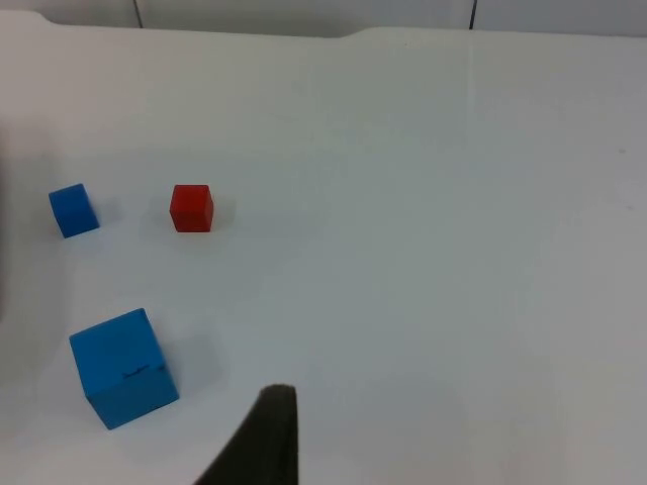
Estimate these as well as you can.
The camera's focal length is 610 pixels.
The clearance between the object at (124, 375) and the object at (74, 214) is 0.14 meters.
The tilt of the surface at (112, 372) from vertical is 88 degrees.
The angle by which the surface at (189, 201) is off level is 3 degrees.
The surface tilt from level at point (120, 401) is 89 degrees.
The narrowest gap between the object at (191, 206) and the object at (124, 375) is 0.11 meters.
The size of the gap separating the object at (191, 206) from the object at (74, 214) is 0.07 meters.
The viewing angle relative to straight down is 42 degrees.
